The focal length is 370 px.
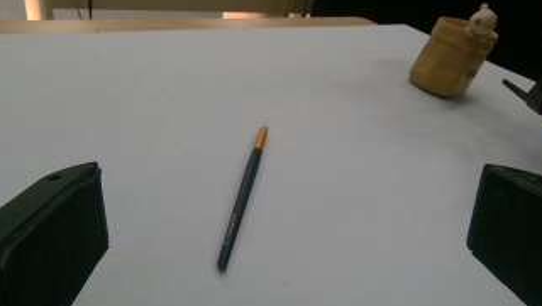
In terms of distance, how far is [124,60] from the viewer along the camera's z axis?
34.2 cm

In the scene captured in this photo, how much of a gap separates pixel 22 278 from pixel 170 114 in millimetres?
234

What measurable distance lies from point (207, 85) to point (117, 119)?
0.334 feet

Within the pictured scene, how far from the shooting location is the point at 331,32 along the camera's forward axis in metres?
0.590

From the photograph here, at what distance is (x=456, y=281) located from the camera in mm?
209

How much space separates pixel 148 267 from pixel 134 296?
1.6 cm

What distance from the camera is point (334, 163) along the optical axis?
28.0cm

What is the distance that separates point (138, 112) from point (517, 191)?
9.90 inches

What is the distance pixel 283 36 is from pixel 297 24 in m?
0.147

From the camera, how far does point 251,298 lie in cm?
16.8

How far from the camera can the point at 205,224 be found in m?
0.199

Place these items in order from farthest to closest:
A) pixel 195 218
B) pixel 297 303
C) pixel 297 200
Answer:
pixel 297 200, pixel 195 218, pixel 297 303

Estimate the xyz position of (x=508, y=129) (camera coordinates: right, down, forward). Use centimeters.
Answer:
(26.3, -2.6, 42.3)

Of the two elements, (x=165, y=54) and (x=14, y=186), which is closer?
(x=14, y=186)

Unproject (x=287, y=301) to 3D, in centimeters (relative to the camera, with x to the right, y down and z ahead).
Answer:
(0.7, 7.1, 17.1)

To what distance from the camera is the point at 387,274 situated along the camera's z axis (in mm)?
201

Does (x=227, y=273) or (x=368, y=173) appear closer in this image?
(x=227, y=273)

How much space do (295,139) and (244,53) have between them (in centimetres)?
17.7

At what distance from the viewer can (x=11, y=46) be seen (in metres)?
0.312

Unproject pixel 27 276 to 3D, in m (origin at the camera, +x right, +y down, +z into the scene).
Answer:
(-0.042, 0.021, 0.059)

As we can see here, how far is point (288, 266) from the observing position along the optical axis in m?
0.189

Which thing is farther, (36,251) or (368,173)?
(368,173)

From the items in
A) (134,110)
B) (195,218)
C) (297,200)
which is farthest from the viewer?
(134,110)
